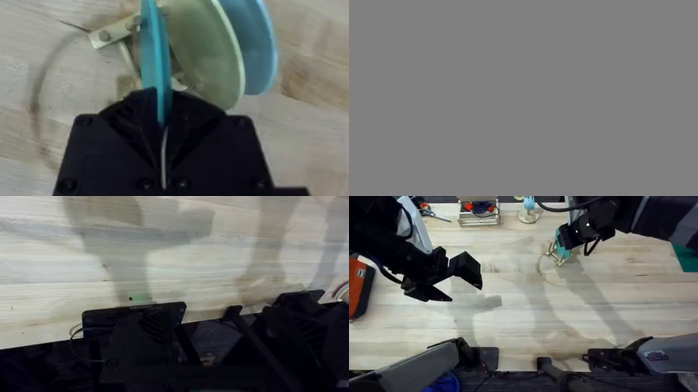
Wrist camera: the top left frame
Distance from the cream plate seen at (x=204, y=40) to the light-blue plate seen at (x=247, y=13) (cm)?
I'd say 4.0 cm.
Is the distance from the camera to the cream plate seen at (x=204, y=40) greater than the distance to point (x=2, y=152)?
no
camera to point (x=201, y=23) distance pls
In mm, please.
It's 220 mm away.
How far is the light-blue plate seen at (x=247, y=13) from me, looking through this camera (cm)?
20.3 cm or so.
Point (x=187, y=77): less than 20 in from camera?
yes
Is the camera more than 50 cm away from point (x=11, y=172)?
no
